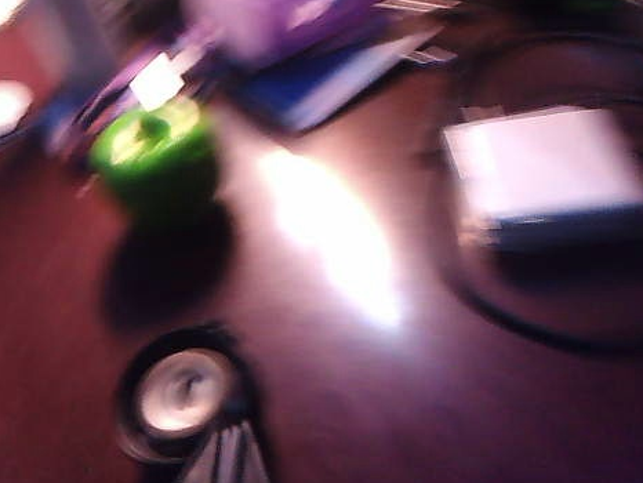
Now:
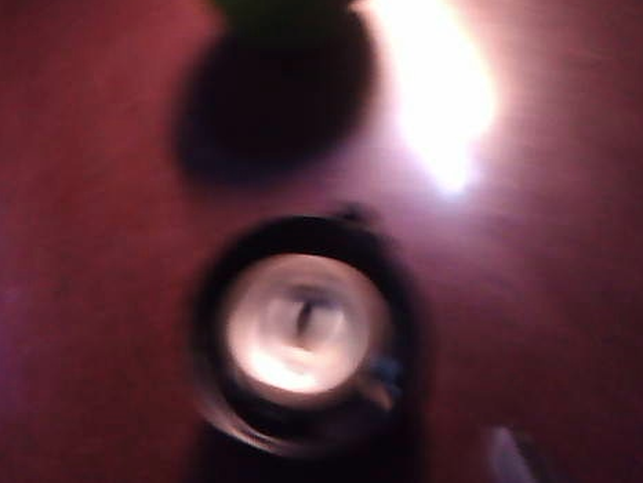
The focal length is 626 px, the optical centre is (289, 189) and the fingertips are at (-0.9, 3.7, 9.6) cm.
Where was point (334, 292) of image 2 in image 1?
[203, 370]
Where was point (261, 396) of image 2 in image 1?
[165, 437]
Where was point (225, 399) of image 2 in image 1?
[147, 445]
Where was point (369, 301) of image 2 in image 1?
[222, 370]
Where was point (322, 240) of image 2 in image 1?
[193, 342]
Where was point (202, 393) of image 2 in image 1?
[129, 445]
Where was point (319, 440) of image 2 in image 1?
[199, 452]
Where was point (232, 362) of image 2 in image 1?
[146, 423]
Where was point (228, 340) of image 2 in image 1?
[142, 412]
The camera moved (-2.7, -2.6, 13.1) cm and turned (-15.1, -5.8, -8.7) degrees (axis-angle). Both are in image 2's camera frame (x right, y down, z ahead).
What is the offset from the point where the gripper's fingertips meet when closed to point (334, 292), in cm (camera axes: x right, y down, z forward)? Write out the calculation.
In image 1: (203, 370)
Lens distortion: small
With the camera's turn undone = (203, 370) rotated by (15.1, 5.8, 8.7) degrees = (256, 190)
Parallax in y = 190 − 292 = -102 px
Pixels from centre = 190 − 189 = 1 px
Depth = (focal length × move down − pixels from centre × move ahead) ÷ parallax = (626 × (-2.6) − 1 × 13.1) ÷ (-102) = (-1627.6 − 13.1) ÷ (-102) = -1640.7 ÷ (-102) = 16.1 cm
Right of the camera = (x − centre x) × depth ÷ focal length = (334 − 289) × 16.1 ÷ 626 = 1.2 cm
Down from the camera = (y − centre y) × depth ÷ focal length = (292 − 189) × 16.1 ÷ 626 = 2.6 cm
Offset = (right, down, depth) − fingertips = (1.2, 2.6, 16.1) − (-0.9, 3.7, 9.6) = (2.1, -1.1, 6.5) cm
If I closed now, would that point be between the fingertips? no
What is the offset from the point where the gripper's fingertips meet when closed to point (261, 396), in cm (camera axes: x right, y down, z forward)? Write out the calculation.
In image 1: (165, 437)
Lens distortion: small
With the camera's turn undone = (165, 437) rotated by (15.1, 5.8, 8.7) degrees = (214, 244)
Parallax in y = 244 − 396 = -152 px
Pixels from centre = 244 − 189 = 55 px
Depth = (focal length × move down − pixels from centre × move ahead) ÷ parallax = (626 × (-2.6) − 55 × 13.1) ÷ (-152) = (-1627.6 − 720.5) ÷ (-152) = -2348.1 ÷ (-152) = 15.4 cm
Right of the camera = (x − centre x) × depth ÷ focal length = (261 − 289) × 15.4 ÷ 626 = -0.7 cm
Down from the camera = (y − centre y) × depth ÷ focal length = (396 − 189) × 15.4 ÷ 626 = 5.1 cm
Offset = (right, down, depth) − fingertips = (-0.7, 5.1, 15.4) − (-0.9, 3.7, 9.6) = (0.2, 1.4, 5.8) cm
If I closed now, would that point be between the fingertips? no
